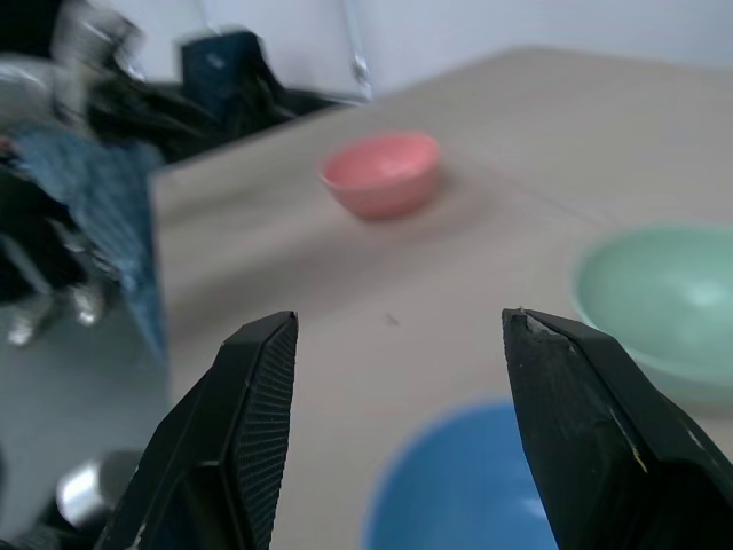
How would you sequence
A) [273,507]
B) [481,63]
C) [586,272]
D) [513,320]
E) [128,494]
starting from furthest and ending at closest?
1. [481,63]
2. [586,272]
3. [513,320]
4. [273,507]
5. [128,494]

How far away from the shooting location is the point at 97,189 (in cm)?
90.7

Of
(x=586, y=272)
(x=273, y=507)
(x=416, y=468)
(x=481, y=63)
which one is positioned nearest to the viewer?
(x=273, y=507)

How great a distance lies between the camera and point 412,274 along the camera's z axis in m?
0.403

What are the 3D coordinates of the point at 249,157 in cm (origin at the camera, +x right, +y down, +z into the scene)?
(-19.2, -20.2, 77.9)

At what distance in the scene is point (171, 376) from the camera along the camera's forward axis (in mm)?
383

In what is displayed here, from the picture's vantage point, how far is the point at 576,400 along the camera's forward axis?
0.069 m

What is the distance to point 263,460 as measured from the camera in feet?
0.233

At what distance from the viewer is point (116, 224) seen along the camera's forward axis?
3.087ft

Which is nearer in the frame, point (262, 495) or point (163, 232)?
point (262, 495)

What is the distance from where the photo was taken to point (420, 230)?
0.453 meters

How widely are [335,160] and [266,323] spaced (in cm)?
44.6

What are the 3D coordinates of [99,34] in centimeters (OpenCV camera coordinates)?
(-21.8, -20.0, 37.2)

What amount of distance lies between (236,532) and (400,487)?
15.2 centimetres

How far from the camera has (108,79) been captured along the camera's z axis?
38.8cm

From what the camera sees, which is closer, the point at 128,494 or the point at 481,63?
the point at 128,494

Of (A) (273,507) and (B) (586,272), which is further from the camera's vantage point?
(B) (586,272)

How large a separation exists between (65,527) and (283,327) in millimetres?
419

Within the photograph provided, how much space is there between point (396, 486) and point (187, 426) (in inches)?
6.24

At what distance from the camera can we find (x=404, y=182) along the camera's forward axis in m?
0.446

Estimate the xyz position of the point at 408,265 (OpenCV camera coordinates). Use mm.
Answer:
(44, -9, 415)

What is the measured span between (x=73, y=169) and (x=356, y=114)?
571mm
